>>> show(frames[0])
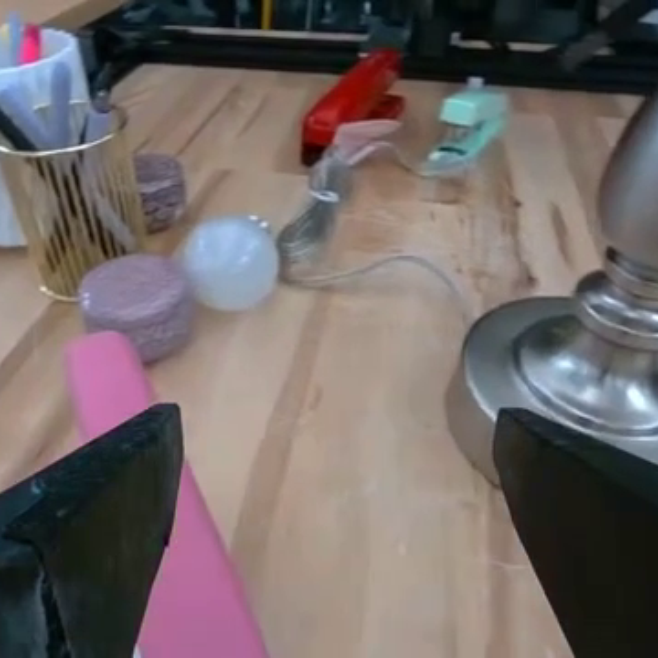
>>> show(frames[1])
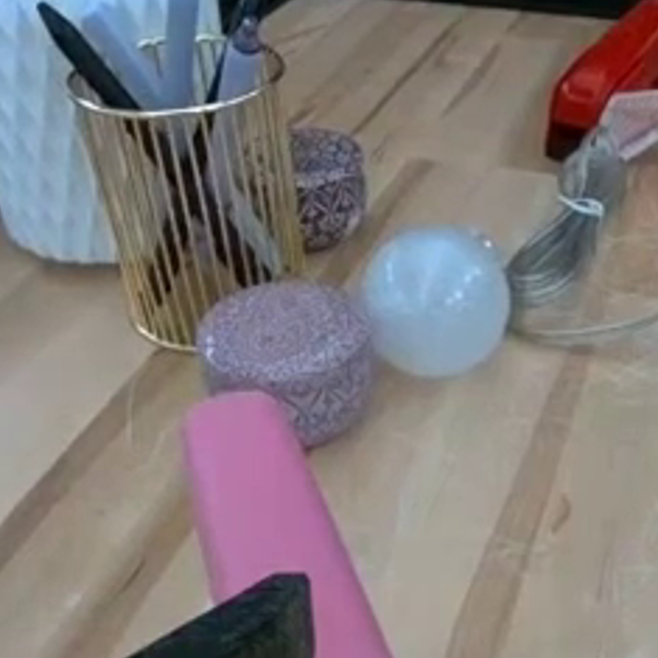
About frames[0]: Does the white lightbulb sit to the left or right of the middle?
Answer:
left
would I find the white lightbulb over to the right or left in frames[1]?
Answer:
right
